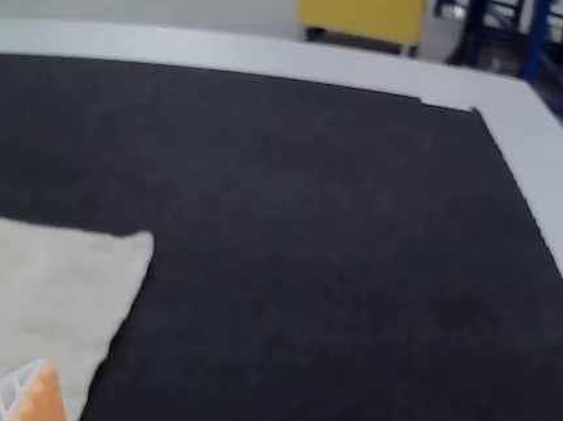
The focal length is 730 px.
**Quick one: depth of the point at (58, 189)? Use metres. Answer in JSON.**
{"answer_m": 0.566}

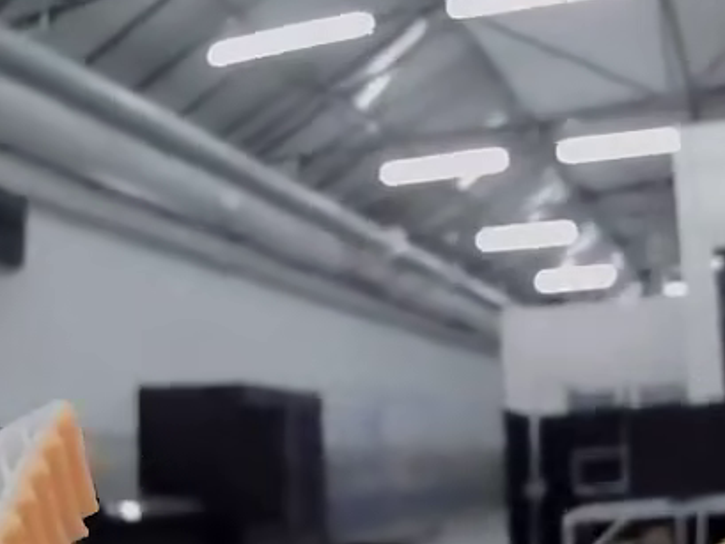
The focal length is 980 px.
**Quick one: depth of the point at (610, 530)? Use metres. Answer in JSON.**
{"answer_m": 6.711}

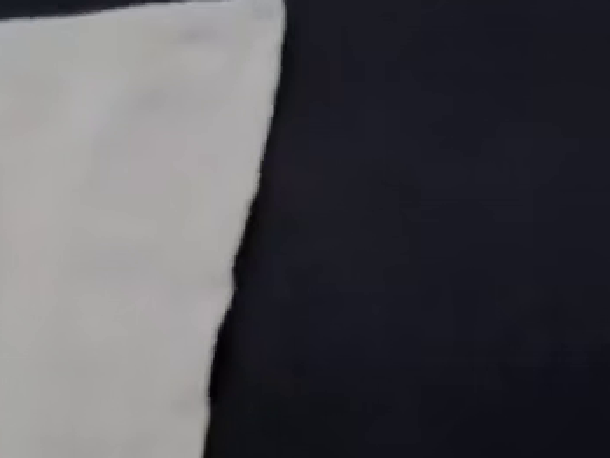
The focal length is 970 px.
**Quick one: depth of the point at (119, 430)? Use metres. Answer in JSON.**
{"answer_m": 0.279}

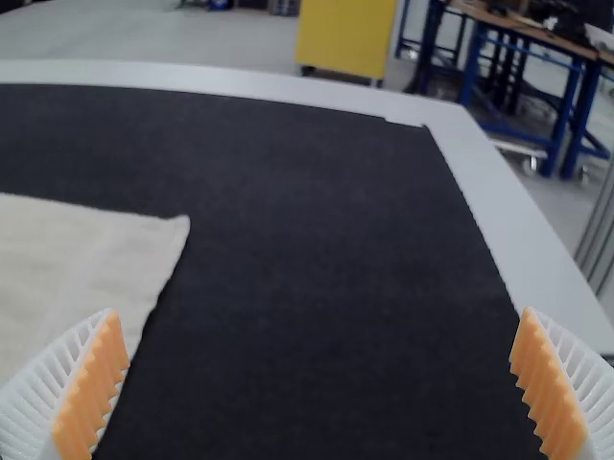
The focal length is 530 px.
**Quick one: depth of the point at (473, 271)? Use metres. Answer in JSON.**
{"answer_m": 0.507}

